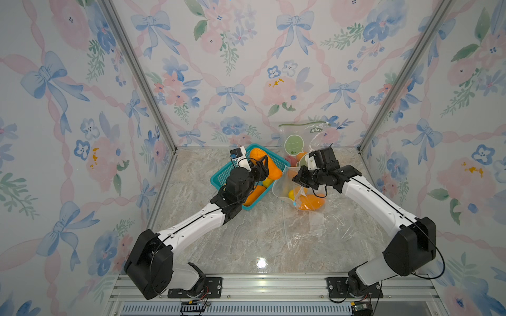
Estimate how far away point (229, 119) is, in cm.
110.7
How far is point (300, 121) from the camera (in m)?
1.121
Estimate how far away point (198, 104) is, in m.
1.039
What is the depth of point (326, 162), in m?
0.646
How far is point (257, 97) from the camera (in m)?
1.015
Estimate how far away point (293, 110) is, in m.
1.074
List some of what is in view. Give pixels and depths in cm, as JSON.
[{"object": "clear zip-top bag green print", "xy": [297, 138], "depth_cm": 97.5}]
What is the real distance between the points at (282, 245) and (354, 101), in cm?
80.7
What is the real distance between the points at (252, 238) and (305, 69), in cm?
80.5
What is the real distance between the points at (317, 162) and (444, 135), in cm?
49.6
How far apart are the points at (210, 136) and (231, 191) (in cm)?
69.4
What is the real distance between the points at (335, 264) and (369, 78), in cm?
86.0
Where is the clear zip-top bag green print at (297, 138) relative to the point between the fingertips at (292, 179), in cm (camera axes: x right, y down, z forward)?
4.9, -19.5, 13.5
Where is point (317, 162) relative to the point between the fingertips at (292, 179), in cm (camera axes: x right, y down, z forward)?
5.4, -6.9, -16.3
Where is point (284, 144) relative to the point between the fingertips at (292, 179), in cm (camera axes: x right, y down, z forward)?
-1.5, -16.4, 13.0
